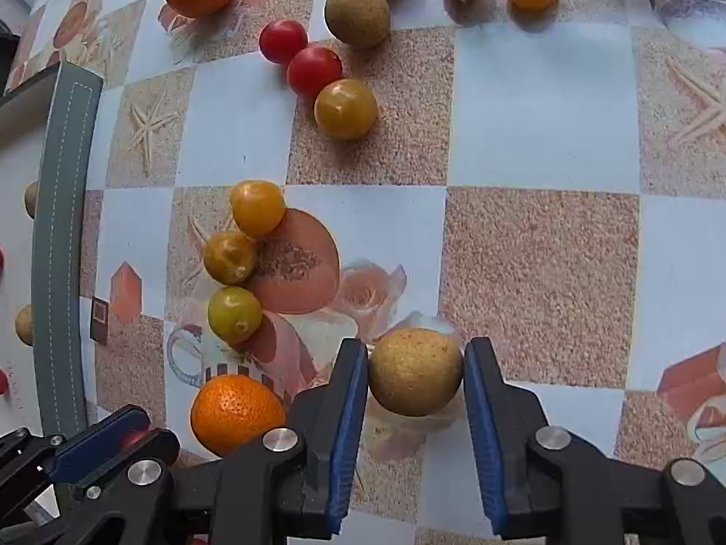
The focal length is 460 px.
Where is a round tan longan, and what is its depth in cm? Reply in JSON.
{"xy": [415, 371], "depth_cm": 12.4}
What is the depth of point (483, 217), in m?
0.152
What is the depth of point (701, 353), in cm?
12.5
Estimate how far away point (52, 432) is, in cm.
18.3
